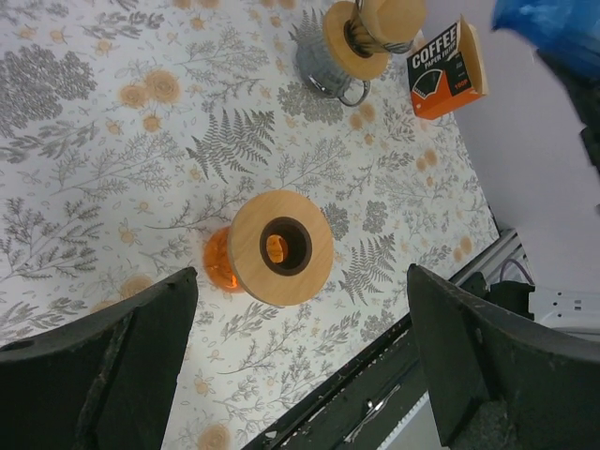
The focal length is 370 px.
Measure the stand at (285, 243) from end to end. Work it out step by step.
Actual size ~ 12.3 cm
Opposite edges: (240, 289), (320, 209)
Size in pixels = sqrt((320 - 240)**2 + (289 - 209)**2) = 113 px
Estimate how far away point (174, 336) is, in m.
0.122
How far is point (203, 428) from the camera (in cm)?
43.7
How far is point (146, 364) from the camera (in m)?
0.101
